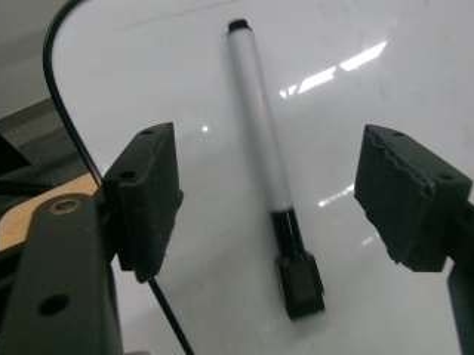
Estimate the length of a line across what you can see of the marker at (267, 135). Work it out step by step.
Real size: about 12.7 cm
Opposite edges: (241, 20), (308, 314)
Size in the image = sqrt((308 - 241)^2 + (314 - 20)^2) = 302 px
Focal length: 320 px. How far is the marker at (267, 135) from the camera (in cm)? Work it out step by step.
Depth = focal length * real size / size in the image = 320 * 12.7 / 302 = 13.5 cm
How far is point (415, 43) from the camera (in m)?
0.145
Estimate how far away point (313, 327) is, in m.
0.142
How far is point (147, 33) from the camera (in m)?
0.127
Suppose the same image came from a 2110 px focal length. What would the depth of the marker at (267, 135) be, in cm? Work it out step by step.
Depth = focal length * real size / size in the image = 2110 * 12.7 / 302 = 88.7 cm
